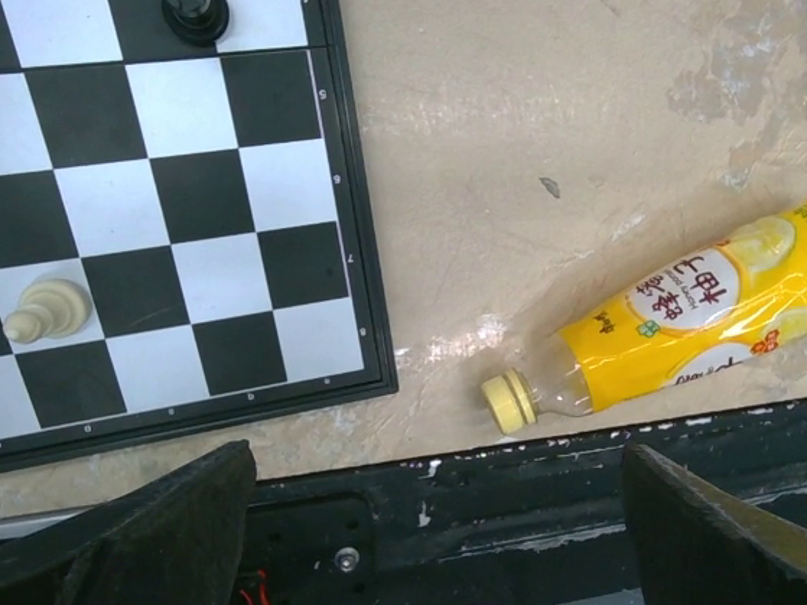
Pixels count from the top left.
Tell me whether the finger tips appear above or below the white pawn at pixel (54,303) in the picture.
below
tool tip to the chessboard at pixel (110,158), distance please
19.6 centimetres
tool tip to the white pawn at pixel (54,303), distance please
18.7 centimetres
